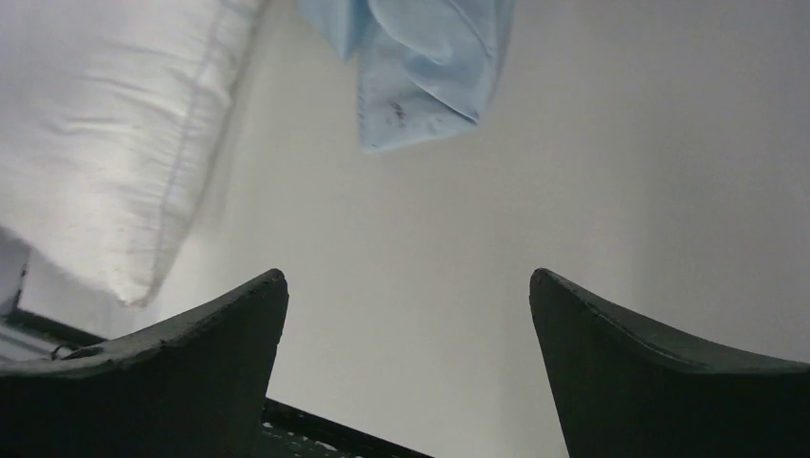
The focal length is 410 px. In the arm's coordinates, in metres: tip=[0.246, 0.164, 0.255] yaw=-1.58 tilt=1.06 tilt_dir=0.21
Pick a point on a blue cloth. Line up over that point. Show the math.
Blue cloth: at (429, 42)
Where the gripper would land: (503, 281)
Gap right in the picture ~ -0.054 m
Gap up in the picture ~ 0.224 m
Picture right, in the arm's axes = (cos(yaw), sin(yaw)) = (cos(-1.58), sin(-1.58)) = (-0.009, -1.000)
Picture up, in the arm's axes = (-sin(yaw), cos(yaw)) = (1.000, -0.009)
Move = gap right * picture right + gap up * picture up = -0.054 * (-0.009, -1.000) + 0.224 * (1.000, -0.009) = (0.224, 0.052) m
Target = tip + move = (0.246, 0.164) + (0.224, 0.052) = (0.470, 0.216) m
Distance to move = sqrt(0.224**2 + 0.052**2) = 0.230 m
Lined up before the move (within 0.02 m)? 0.230 >= 0.02, so no
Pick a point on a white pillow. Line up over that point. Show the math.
White pillow: at (119, 67)
Where the gripper would land: (503, 281)
Gap right in the picture ~ -0.323 m
Gap up in the picture ~ 0.200 m
Picture right, in the arm's axes = (cos(yaw), sin(yaw)) = (cos(-1.58), sin(-1.58)) = (-0.009, -1.000)
Picture up, in the arm's axes = (-sin(yaw), cos(yaw)) = (1.000, -0.009)
Move = gap right * picture right + gap up * picture up = -0.323 * (-0.009, -1.000) + 0.200 * (1.000, -0.009) = (0.203, 0.321) m
Target = tip + move = (0.246, 0.164) + (0.203, 0.321) = (0.449, 0.485) m
Distance to move = sqrt(0.203**2 + 0.321**2) = 0.380 m
Lined up before the move (within 0.02 m)? 0.380 >= 0.02, so no
